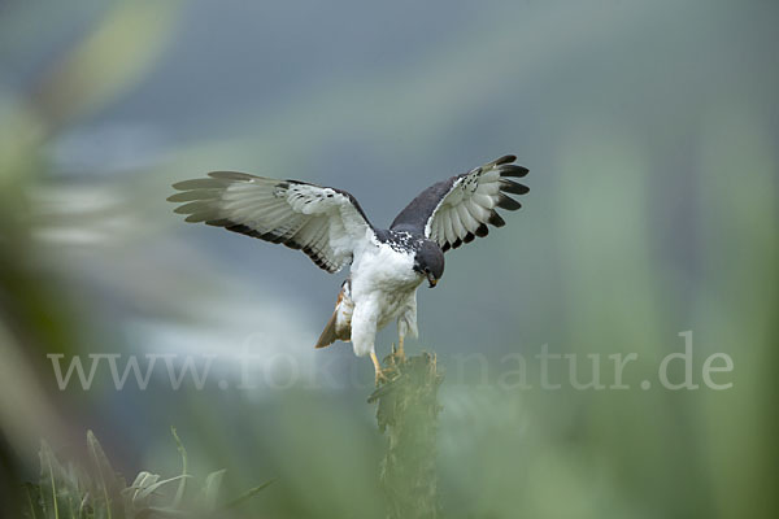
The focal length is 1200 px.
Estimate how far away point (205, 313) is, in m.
3.216
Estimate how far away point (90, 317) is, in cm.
325.9
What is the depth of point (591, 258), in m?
2.611
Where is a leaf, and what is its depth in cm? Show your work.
Position in the image: (183, 470)
Endpoints: (174, 427), (179, 505)
Span in the image = sqrt((179 - 174)^2 + (505 - 427)^2) = 78 px
Real span: about 18.0 cm
Distance = focal length * real span / span in the image = 1200 * 18.0 / 78 = 276.9 cm
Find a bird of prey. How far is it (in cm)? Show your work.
Position in the image: (360, 239)
Endpoints: (175, 210), (500, 226)
Span in the image = sqrt((500 - 175)^2 + (226 - 210)^2) = 325 px
Real span: about 78.1 cm
Distance = focal length * real span / span in the image = 1200 * 78.1 / 325 = 288.4 cm
